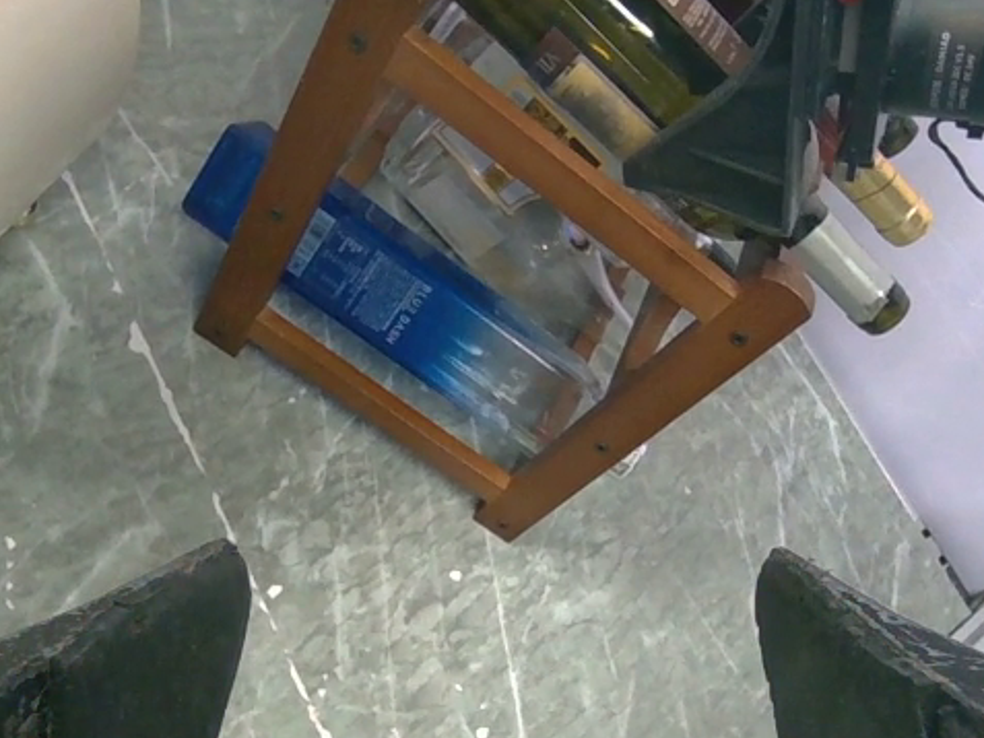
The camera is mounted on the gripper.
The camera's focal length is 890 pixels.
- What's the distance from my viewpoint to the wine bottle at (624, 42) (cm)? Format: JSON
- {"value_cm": 36.1}
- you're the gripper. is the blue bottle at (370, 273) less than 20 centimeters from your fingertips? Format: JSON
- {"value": false}
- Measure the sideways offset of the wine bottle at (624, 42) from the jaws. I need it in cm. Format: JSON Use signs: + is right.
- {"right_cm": 4.0}
